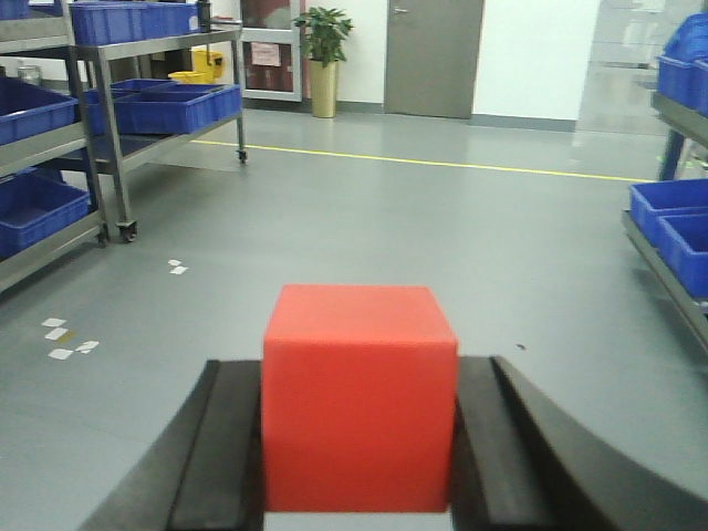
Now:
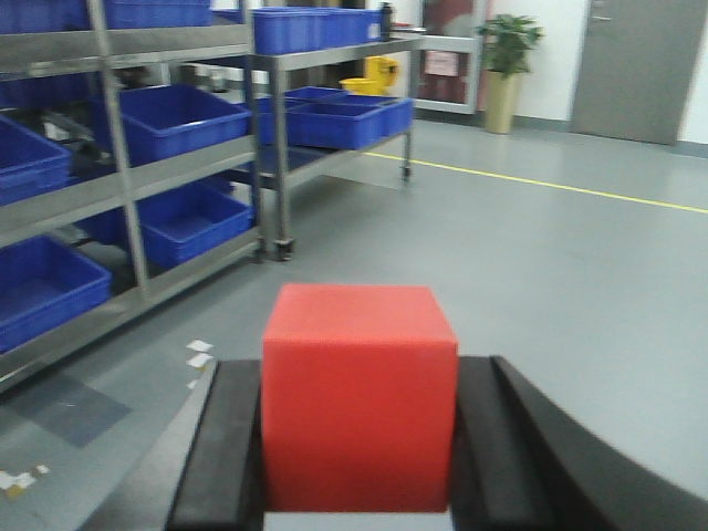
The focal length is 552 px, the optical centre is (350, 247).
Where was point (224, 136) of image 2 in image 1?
[53, 124]
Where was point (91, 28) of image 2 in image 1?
out of view
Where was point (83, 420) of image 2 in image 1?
out of view
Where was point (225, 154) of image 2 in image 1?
[55, 144]
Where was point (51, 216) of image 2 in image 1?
out of view
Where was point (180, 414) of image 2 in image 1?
on the gripper
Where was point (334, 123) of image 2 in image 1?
[167, 110]
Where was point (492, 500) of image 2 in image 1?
on the gripper
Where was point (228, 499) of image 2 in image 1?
on the gripper
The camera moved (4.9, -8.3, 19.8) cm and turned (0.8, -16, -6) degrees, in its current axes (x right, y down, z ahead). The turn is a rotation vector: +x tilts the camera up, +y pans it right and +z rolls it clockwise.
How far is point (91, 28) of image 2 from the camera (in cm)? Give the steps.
Match in image 1: out of view, so can't triangulate
Estimated depth ~ 160.6 cm
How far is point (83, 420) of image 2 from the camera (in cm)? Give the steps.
Match in image 1: out of view, so can't triangulate
Estimated depth ~ 162.6 cm
